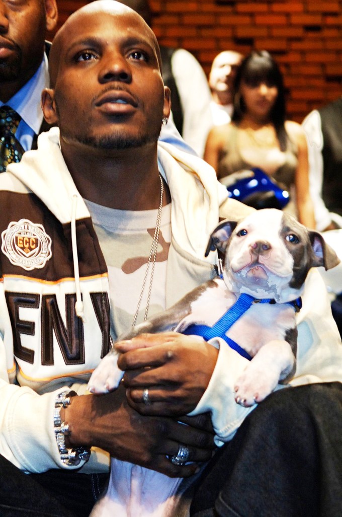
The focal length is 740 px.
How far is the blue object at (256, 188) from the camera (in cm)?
256.6
